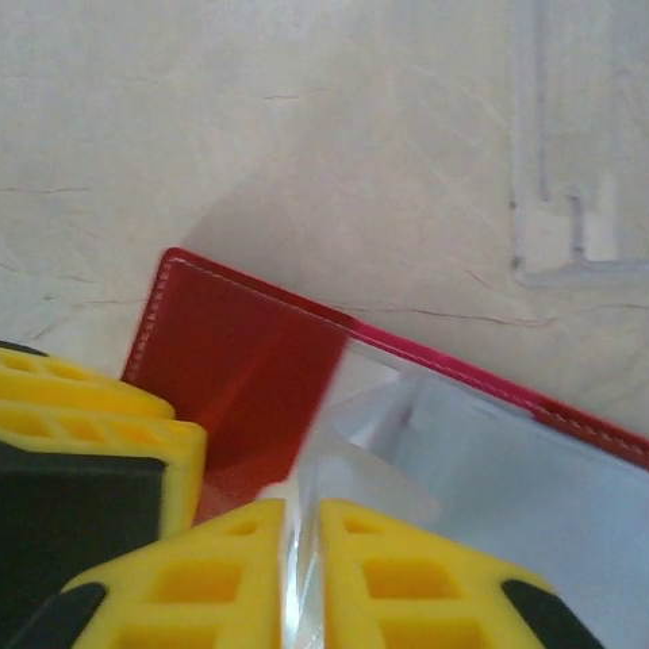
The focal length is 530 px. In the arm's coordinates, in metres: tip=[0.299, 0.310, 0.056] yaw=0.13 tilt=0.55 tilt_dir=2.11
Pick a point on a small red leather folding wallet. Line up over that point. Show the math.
Small red leather folding wallet: pixel (404, 431)
Spot straight below the gripper: (338, 475)
Error right in the picture ≈ 0.016 m
Error up in the picture ≈ 0.011 m
Picture right, in the arm's axes = (cos(yaw), sin(yaw)) = (cos(0.13), sin(0.13)) = (0.992, 0.130)
Picture up, in the arm's axes = (-sin(yaw), cos(yaw)) = (-0.130, 0.992)
Move = error right * picture right + error up * picture up = 0.016 * (0.992, 0.130) + 0.011 * (-0.130, 0.992) = (0.014, 0.013) m
New position = tip + move = (0.299, 0.310) + (0.014, 0.013) = (0.313, 0.323) m
Distance to move = sqrt(0.014^2 + 0.013^2) = 0.019 m
Lined up already (within 0.02 m)? 0.019 < 0.02, so yes
